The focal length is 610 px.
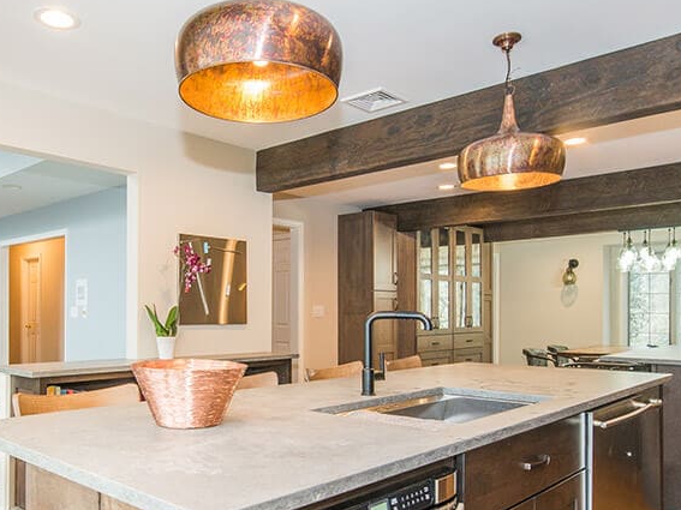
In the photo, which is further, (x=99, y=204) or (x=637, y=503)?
(x=99, y=204)

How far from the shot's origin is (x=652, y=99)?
9.81 ft

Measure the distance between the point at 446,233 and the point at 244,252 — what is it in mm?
3465

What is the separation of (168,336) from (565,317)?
6.57m

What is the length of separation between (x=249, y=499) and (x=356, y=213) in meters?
5.74

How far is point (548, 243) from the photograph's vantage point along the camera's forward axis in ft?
29.8

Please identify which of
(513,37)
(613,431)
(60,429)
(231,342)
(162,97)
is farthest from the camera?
(231,342)

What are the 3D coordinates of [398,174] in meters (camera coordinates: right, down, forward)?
(0.46, -0.65, 5.27)

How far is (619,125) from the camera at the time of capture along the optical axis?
4.14 m

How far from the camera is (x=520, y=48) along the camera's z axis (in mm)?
3061

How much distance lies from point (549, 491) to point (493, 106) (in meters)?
2.26

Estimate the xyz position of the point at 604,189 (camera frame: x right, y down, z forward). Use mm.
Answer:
(2236, -540, 5621)

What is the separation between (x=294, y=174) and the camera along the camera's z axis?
4.41 meters

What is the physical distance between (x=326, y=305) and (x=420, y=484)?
4999 millimetres

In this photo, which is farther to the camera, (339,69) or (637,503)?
(637,503)

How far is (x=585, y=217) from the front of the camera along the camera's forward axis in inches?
285

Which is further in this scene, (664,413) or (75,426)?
(664,413)

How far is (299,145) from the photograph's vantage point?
4404 mm

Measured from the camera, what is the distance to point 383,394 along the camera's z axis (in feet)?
7.45

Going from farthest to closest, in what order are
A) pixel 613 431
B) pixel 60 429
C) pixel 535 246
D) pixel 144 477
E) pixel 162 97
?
1. pixel 535 246
2. pixel 162 97
3. pixel 613 431
4. pixel 60 429
5. pixel 144 477

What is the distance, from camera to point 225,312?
14.2 feet

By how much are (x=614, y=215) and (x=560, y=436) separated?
563 cm

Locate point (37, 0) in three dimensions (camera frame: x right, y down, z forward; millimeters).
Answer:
(-1218, -1015, 2422)
